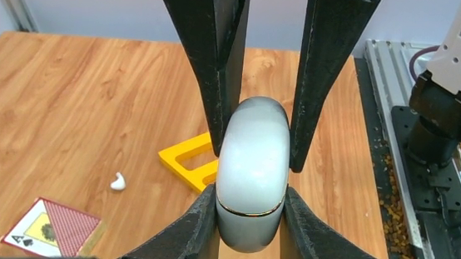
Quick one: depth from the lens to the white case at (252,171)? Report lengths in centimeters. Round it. Roughly 11 cm.
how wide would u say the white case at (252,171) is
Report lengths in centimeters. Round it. Approximately 2 cm.
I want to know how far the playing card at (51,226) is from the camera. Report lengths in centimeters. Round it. Roughly 41 cm from the viewpoint.
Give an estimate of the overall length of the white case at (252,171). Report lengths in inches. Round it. It's about 2 in long.
